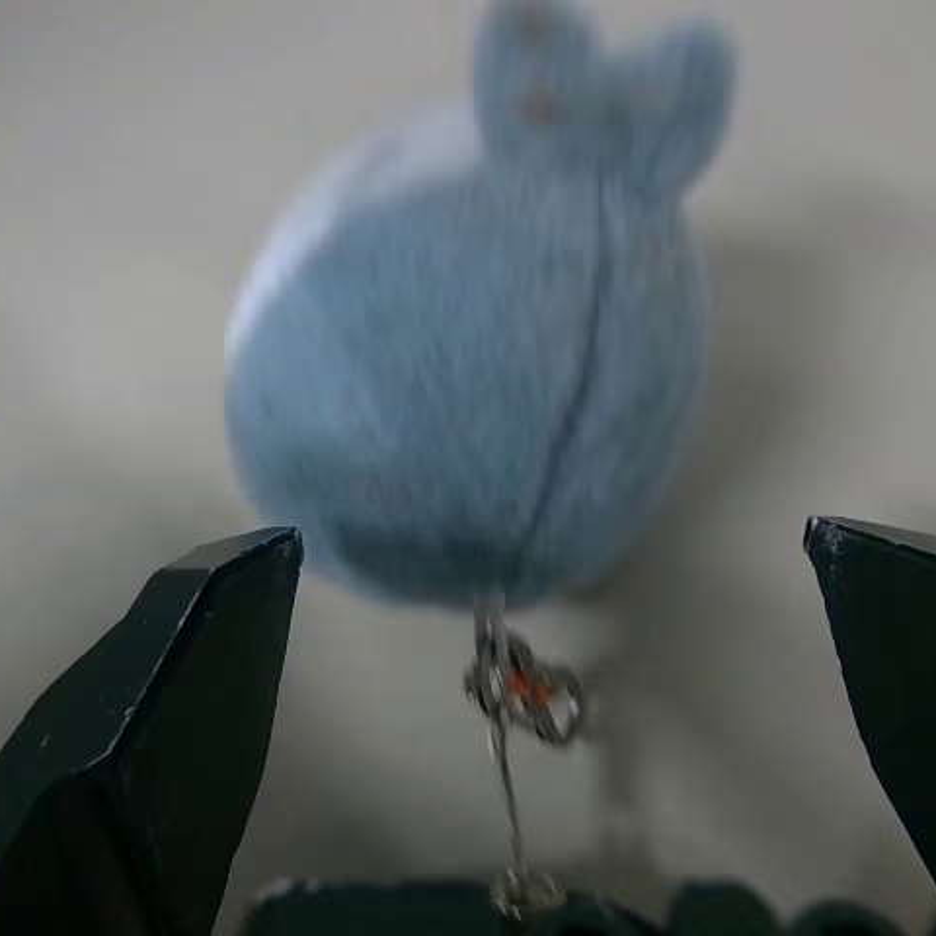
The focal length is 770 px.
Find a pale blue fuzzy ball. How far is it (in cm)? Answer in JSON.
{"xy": [467, 336], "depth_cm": 10.0}
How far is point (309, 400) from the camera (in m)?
0.106
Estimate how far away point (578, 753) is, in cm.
12.5
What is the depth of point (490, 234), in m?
0.101
